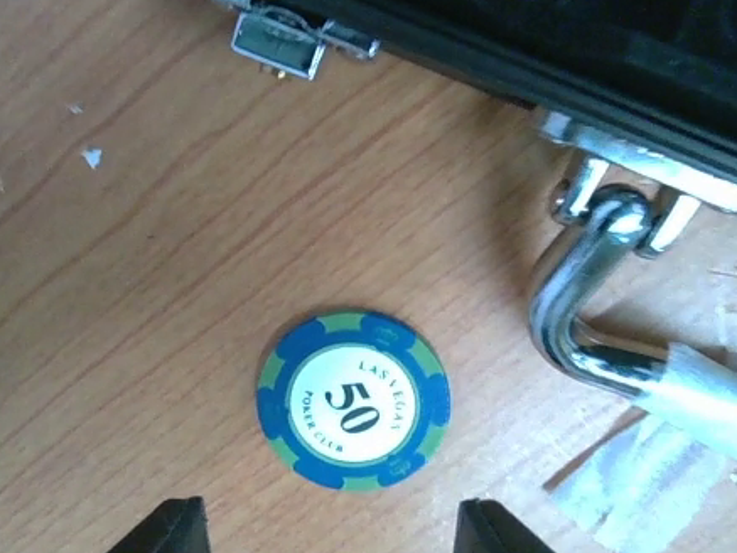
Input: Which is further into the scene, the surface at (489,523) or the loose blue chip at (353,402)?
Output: loose blue chip at (353,402)
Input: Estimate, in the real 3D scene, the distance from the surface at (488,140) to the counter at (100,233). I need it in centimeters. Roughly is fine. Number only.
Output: 8
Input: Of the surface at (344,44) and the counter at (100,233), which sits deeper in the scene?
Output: counter at (100,233)
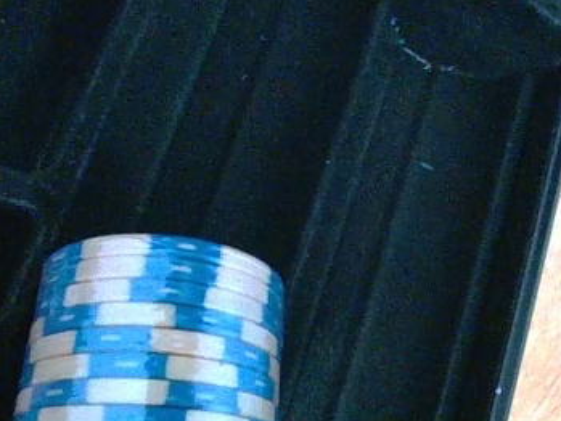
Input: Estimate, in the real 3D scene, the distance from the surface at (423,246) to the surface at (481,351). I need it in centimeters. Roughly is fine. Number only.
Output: 3
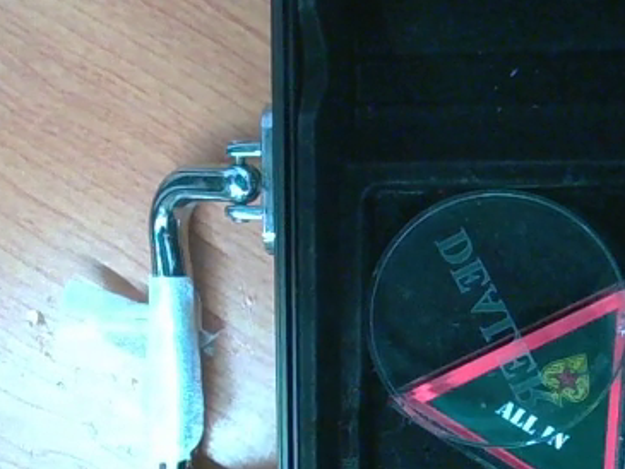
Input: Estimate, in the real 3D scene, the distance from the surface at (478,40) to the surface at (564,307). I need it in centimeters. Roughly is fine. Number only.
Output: 7
